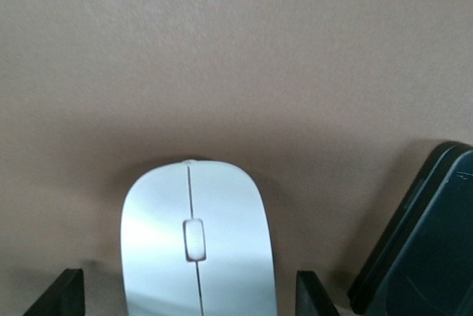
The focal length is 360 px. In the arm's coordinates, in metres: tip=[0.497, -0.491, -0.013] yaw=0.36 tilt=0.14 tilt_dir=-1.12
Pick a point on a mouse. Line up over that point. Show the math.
Mouse: at (197, 249)
Where the gripper would land: (190, 278)
Gap right in the image ≈ 0.004 m
Gap up in the image ≈ 0.023 m
Image right, in the arm's axes = (cos(yaw), sin(yaw)) = (cos(0.36), sin(0.36)) = (0.936, 0.352)
Image up, in the arm's axes = (-sin(yaw), cos(yaw)) = (-0.352, 0.936)
Move = gap right × image right + gap up × image up = 0.004 × (0.936, 0.352) + 0.023 × (-0.352, 0.936) = (-0.004, 0.023) m
Goal = tip + move = (0.497, -0.491) + (-0.004, 0.023) = (0.493, -0.468) m
Length of the move = √((-0.004)² + 0.023²) = 0.023 m
Lined up to begin with (within 0.02 m)? 0.023 ≥ 0.02, so no
